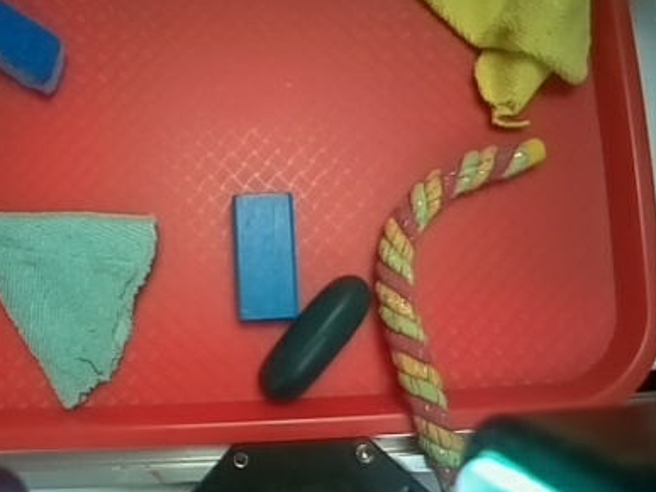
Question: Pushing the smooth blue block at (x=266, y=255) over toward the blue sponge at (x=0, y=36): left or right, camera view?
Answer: Left

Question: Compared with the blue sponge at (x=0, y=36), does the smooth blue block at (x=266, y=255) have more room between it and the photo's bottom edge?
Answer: No

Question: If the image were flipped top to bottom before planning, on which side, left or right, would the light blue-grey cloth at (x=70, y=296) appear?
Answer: Left

